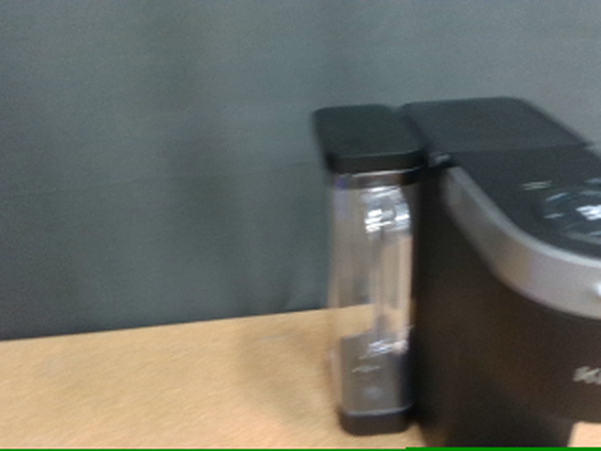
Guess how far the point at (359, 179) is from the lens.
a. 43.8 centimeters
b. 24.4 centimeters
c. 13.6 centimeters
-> a.
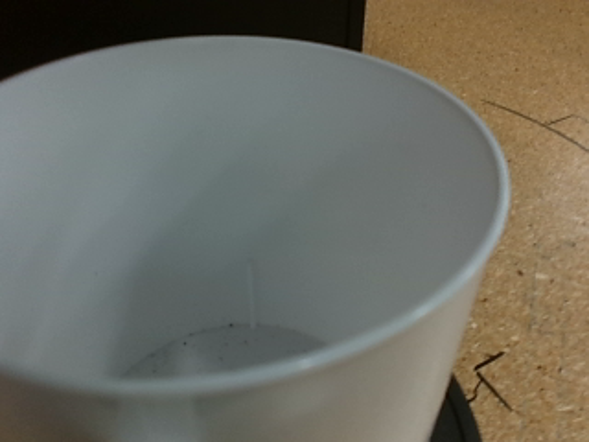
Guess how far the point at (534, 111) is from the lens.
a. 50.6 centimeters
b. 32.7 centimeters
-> b.
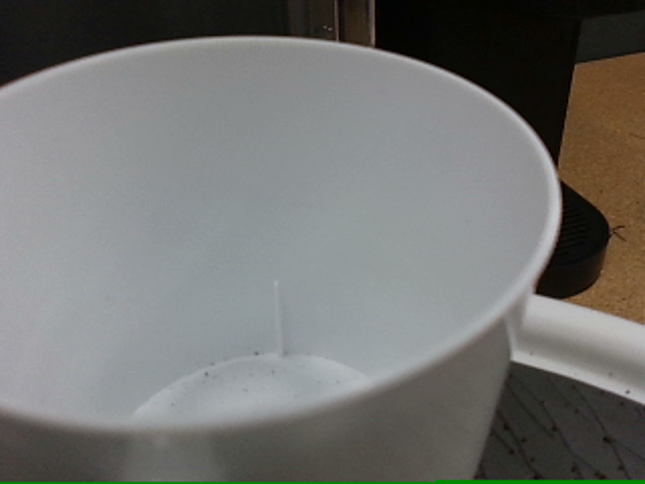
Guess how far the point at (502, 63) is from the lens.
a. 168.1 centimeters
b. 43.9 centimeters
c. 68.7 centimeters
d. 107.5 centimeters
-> b.
